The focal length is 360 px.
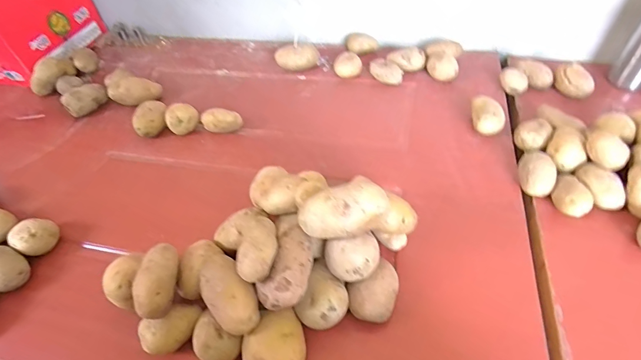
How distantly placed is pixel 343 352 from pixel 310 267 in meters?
0.101

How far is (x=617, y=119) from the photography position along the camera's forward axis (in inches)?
22.20

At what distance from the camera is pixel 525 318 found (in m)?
0.412

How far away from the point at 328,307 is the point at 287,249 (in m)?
0.074

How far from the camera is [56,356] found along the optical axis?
0.432m

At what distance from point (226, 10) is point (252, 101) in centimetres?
34.7

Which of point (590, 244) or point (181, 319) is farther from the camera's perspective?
point (590, 244)

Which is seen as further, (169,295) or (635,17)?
(635,17)

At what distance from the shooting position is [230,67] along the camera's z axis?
831 mm

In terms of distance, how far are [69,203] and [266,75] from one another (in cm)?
44.3

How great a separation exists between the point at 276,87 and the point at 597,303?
2.099ft

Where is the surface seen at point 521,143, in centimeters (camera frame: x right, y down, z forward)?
(32.1, -5.9, 57.8)

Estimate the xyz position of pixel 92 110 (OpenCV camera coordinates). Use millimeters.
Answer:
(-466, -141, 742)

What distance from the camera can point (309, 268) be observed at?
1.295 ft

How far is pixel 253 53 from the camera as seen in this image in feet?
2.802

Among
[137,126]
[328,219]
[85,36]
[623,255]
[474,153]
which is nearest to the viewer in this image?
[328,219]

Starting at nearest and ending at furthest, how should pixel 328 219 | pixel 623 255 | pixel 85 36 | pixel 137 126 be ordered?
pixel 328 219 < pixel 623 255 < pixel 137 126 < pixel 85 36

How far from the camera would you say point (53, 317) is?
0.459m

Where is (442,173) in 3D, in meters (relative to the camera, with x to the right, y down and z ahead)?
(0.193, -0.010, 0.571)

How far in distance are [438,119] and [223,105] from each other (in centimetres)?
41.6

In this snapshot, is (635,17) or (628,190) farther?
(635,17)

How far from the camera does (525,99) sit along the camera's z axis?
70.3 cm

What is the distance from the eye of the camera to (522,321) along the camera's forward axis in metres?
0.410
